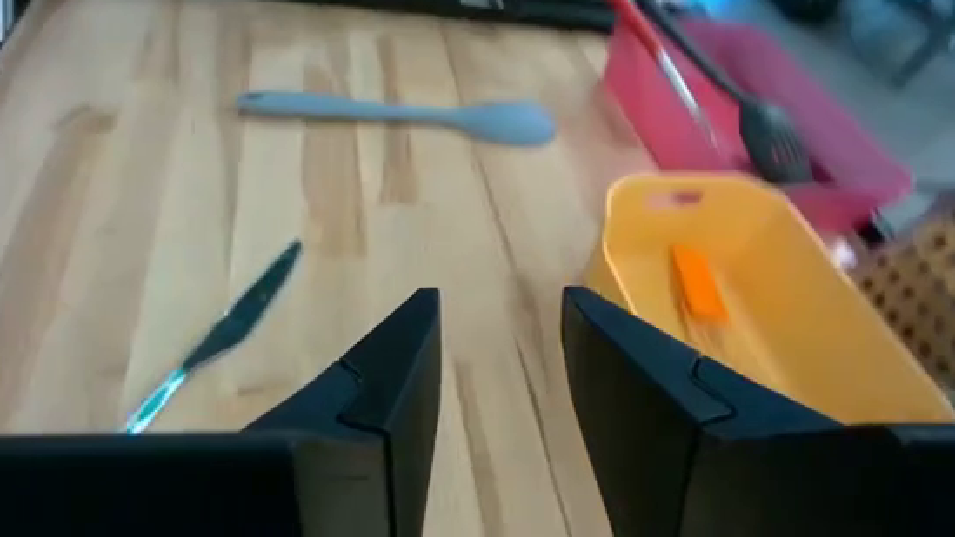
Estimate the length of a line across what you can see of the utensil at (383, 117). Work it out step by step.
Real size ~ 26.5 cm
Edges: (245, 112), (553, 124)
Size in pixels = sqrt((553 - 245)**2 + (124 - 112)**2) = 308 px
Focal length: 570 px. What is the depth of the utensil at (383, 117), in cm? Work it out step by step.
Depth = focal length * real size / size in pixels = 570 * 26.5 / 308 = 49.0 cm
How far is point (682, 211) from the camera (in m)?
0.404
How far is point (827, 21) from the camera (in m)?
3.193
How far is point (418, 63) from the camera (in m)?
0.549
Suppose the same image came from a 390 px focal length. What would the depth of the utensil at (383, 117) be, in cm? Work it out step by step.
Depth = focal length * real size / size in pixels = 390 * 26.5 / 308 = 33.6 cm
